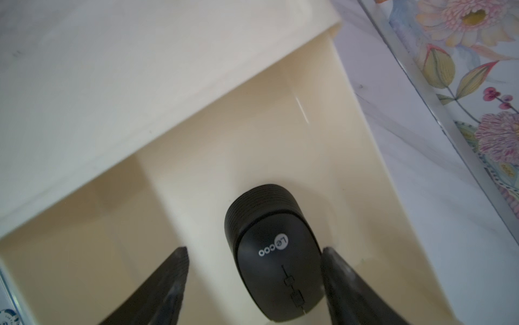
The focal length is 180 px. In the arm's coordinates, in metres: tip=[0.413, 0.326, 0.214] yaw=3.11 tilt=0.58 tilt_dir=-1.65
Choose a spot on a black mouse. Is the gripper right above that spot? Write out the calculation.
Black mouse: at (271, 238)
Spot straight below the gripper: (253, 245)
Offset right in the image ≈ 0.012 m
Offset up in the image ≈ 0.004 m
Image right, in the arm's axes = (cos(yaw), sin(yaw)) = (cos(3.11), sin(3.11)) = (-1.000, 0.032)
Image up, in the arm's axes = (-sin(yaw), cos(yaw)) = (-0.032, -1.000)
Move = offset right × image right + offset up × image up = 0.012 × (-1.000, 0.032) + 0.004 × (-0.032, -1.000) = (-0.012, -0.004) m
Goal = tip + move = (0.413, 0.326) + (-0.012, -0.004) = (0.401, 0.322) m
Length of the move = √((-0.012)² + (-0.004)²) = 0.013 m
Lined up (within 0.02 m)? 0.013 < 0.02, so yes
